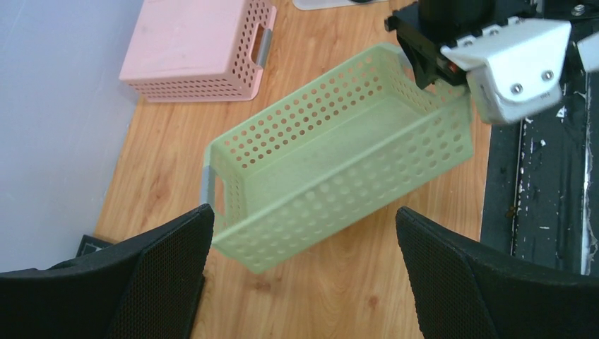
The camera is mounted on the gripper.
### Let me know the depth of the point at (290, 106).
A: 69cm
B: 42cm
B

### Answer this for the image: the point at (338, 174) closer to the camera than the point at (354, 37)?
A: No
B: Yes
B

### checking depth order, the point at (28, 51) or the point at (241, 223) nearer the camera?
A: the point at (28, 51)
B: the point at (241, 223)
B

